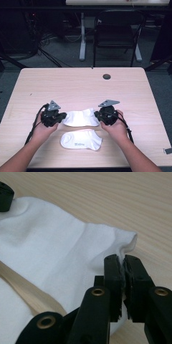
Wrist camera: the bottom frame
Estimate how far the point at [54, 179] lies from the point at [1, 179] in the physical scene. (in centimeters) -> About 9.5 cm apart.
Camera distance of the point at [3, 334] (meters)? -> I'd say 0.149 m.
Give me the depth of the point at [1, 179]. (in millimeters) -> It's roughly 288 mm from the lens.
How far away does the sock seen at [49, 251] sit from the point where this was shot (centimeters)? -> Depth: 15.7 cm.
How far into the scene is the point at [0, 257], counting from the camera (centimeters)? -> 16.1 cm or so.
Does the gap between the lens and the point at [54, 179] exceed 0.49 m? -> No
